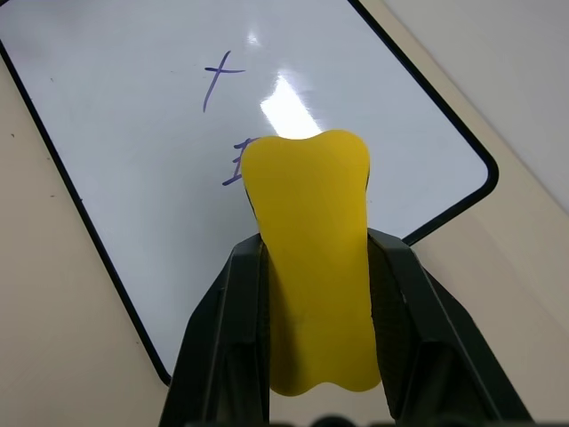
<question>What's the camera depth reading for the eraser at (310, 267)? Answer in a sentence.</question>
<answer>The eraser at (310, 267) lies at roughly 8.8 centimeters from the camera.</answer>
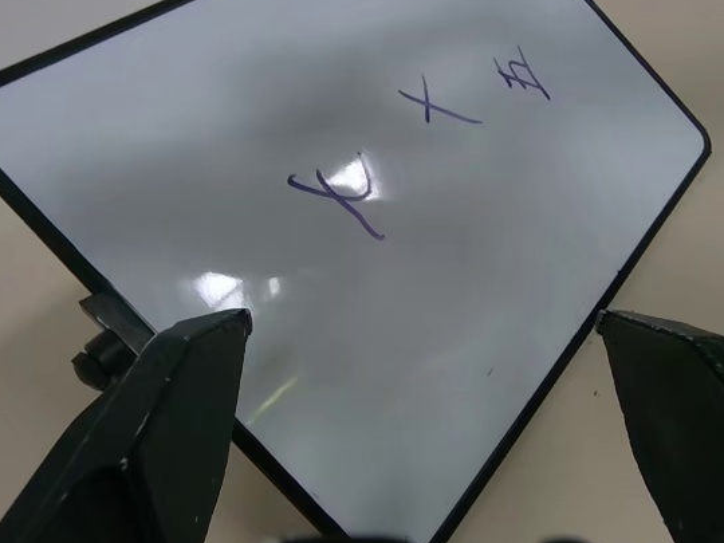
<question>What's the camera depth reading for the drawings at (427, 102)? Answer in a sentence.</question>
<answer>The drawings at (427, 102) lies at roughly 21.7 centimeters from the camera.</answer>
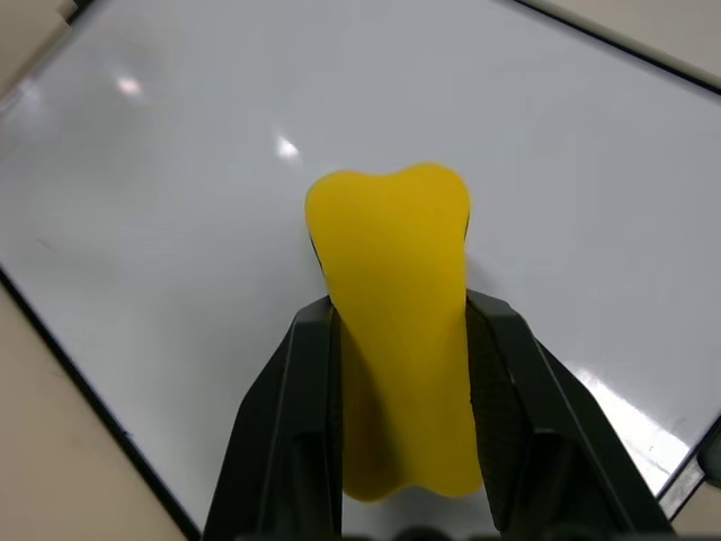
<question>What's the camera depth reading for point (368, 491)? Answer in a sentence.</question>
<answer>Point (368, 491) lies at roughly 9.1 centimeters from the camera.</answer>
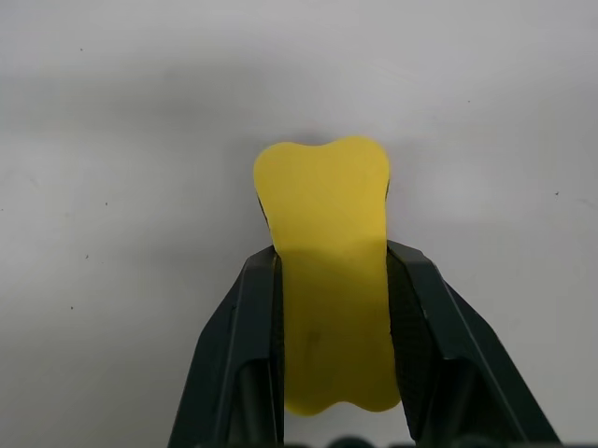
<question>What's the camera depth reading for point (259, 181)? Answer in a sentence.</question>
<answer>Point (259, 181) lies at roughly 9.2 centimeters from the camera.</answer>
